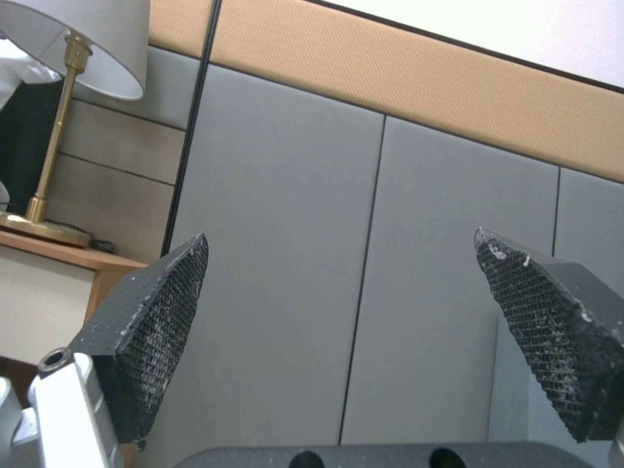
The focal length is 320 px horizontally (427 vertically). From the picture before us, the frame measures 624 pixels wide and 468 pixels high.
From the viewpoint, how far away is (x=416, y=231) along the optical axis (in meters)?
0.905

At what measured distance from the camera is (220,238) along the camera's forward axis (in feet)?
2.893

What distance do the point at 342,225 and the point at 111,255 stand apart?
0.623 meters

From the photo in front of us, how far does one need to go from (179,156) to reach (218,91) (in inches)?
7.10

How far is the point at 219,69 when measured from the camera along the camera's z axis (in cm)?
93.0

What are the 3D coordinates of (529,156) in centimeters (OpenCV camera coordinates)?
(65.2, -17.1, 94.0)

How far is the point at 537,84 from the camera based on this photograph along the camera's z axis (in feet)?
3.142

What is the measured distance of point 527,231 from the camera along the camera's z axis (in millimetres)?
913

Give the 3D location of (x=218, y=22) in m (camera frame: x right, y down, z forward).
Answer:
(-0.280, -0.473, 0.945)

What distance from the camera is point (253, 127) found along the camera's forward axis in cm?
91.7

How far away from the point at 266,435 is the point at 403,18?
0.986 meters

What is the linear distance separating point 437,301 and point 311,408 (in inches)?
16.28

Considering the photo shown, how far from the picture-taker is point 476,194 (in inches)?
36.31

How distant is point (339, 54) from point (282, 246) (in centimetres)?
46.6

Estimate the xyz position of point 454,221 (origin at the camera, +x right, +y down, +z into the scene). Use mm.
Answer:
(412, -24, 912)

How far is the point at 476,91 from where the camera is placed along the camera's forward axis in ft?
3.119

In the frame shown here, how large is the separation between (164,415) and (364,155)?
0.760m

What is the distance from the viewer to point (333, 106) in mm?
932
